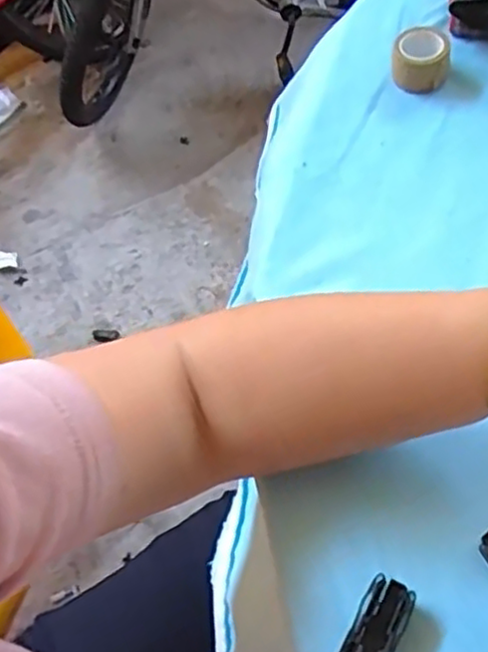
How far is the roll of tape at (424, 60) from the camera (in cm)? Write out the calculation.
Opposite edges: (420, 26), (420, 94)
Physical size: about 4.6 cm
Size in pixels = 94 - 26 = 68 px
Focal length: about 700 px
Distance = focal length * physical size / size in pixels = 700 * 4.6 / 68 = 47.4 cm
